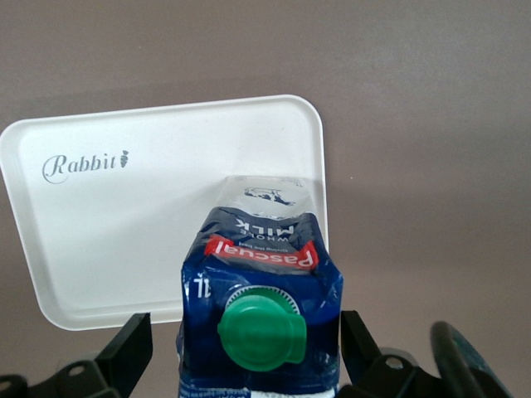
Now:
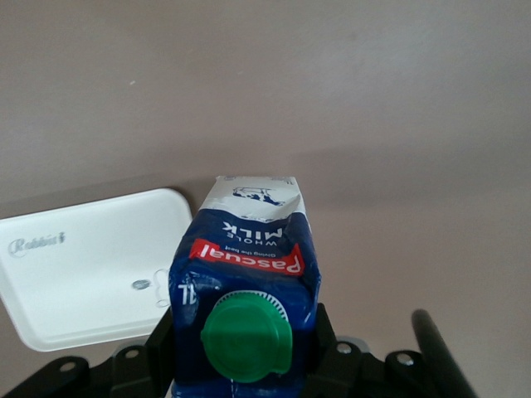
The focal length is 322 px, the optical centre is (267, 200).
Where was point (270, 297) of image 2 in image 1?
moved
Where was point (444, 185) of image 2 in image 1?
out of view
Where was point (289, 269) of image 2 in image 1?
moved
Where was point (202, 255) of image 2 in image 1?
moved
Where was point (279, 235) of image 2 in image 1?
moved
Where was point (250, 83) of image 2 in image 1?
out of view
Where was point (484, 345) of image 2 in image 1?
out of view
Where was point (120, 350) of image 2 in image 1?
on the gripper
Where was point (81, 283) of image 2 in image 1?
[140, 232]
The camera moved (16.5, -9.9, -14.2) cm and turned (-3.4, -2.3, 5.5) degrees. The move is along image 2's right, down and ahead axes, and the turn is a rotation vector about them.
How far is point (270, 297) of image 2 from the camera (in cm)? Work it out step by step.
In image 1: it moved, so can't triangulate
Estimated depth ≈ 12.6 cm
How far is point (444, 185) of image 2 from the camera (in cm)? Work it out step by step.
In image 1: out of view, so can't triangulate
Estimated depth ≈ 44.4 cm
